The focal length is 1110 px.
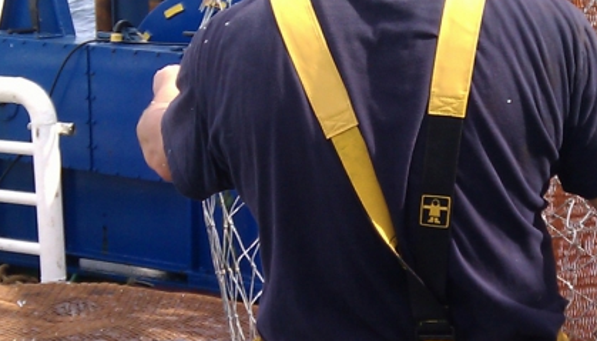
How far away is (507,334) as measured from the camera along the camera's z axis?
155 centimetres

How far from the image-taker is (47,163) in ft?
16.0

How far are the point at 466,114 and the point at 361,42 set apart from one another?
0.58ft

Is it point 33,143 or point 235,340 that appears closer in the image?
point 235,340

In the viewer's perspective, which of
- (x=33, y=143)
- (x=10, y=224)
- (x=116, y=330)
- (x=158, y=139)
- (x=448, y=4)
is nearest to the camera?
(x=448, y=4)

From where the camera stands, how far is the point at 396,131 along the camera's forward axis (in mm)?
1503

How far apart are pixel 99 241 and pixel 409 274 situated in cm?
413

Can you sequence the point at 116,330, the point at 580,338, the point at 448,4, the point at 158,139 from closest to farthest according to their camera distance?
the point at 448,4, the point at 158,139, the point at 580,338, the point at 116,330

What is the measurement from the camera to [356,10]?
5.02 feet

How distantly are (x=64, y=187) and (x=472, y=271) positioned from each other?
4.26 metres

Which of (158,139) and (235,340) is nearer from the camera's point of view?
(158,139)

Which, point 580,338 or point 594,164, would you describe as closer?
point 594,164

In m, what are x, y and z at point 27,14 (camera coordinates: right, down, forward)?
(-1.41, -0.81, 5.86)

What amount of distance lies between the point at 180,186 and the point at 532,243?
563mm

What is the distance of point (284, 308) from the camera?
1.64 metres

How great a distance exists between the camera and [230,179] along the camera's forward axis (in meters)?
1.77

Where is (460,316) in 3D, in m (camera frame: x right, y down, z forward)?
(0.23, 0.20, 1.56)

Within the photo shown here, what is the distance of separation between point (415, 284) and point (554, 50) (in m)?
0.38

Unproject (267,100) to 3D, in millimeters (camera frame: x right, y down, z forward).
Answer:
(-44, -98, 1559)

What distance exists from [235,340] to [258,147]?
1.51 m

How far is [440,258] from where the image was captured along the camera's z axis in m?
1.52

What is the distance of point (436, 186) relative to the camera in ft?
4.90

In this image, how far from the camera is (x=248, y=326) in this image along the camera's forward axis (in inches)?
153
